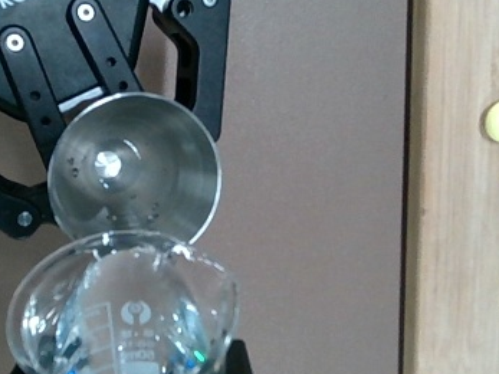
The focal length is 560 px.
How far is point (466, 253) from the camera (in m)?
0.297
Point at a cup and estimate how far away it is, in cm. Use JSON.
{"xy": [134, 171], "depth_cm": 17.1}
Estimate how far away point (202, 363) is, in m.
0.130
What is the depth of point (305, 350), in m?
0.320
